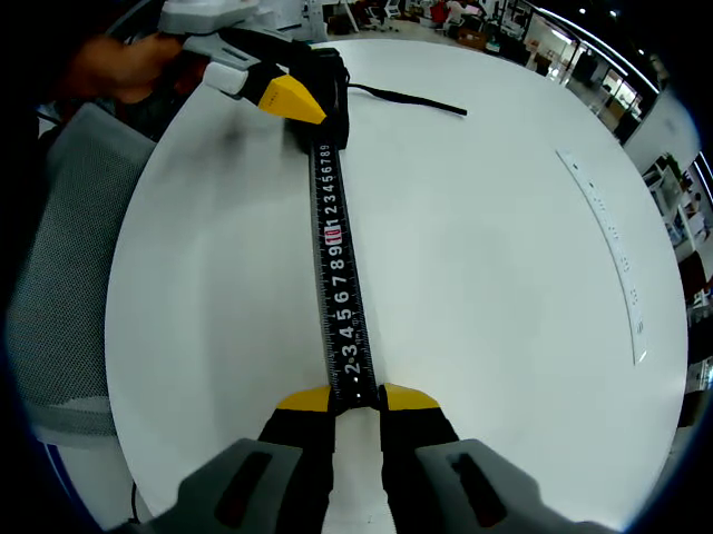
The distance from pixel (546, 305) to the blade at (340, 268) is 15.6 cm.
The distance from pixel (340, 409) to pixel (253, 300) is 8.8 cm.
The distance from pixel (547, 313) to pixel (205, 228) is 27.9 cm.
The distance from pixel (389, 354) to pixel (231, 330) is 10.2 cm.
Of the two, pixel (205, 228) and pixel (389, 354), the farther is pixel (205, 228).
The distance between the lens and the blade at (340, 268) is 13.1 cm.
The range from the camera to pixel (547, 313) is 13.6 cm.
